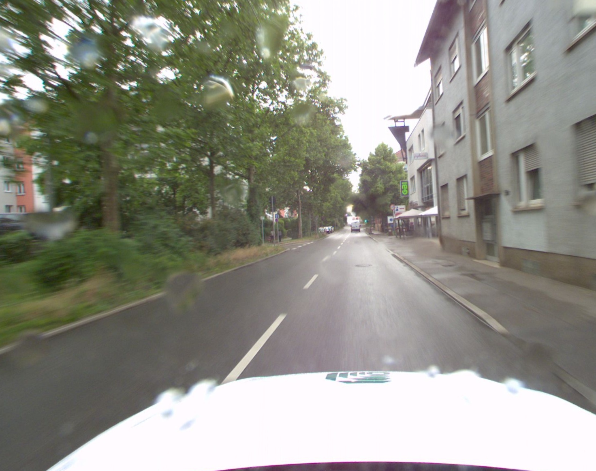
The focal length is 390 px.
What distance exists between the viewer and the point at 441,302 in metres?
7.10

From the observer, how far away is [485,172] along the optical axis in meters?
12.8

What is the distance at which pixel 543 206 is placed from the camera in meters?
8.50

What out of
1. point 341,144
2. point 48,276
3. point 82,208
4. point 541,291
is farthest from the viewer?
point 341,144

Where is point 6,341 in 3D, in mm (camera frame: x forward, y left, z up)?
(5885, 3805, -1381)

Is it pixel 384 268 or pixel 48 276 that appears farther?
pixel 384 268

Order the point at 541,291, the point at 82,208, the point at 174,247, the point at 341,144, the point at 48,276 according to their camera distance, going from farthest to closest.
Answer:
the point at 341,144, the point at 82,208, the point at 174,247, the point at 48,276, the point at 541,291

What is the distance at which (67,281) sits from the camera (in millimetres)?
9102

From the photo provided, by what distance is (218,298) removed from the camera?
898cm

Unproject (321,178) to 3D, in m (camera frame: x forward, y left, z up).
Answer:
(54.43, -3.60, 7.78)

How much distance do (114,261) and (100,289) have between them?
1.22m

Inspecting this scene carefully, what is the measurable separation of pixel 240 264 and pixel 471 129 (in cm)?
1039

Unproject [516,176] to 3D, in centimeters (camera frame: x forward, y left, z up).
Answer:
(994, -597, 160)

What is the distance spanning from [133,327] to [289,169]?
2758 centimetres

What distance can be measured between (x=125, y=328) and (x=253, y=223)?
16.2m

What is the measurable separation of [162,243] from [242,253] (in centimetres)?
631

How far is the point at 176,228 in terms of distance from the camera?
13.2m

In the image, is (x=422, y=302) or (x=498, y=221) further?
(x=498, y=221)

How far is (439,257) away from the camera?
15.5 meters

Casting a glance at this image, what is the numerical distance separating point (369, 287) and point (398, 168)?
54371 mm

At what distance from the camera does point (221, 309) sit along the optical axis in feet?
25.5

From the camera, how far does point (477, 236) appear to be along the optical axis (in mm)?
13592

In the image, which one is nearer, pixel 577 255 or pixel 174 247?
pixel 577 255
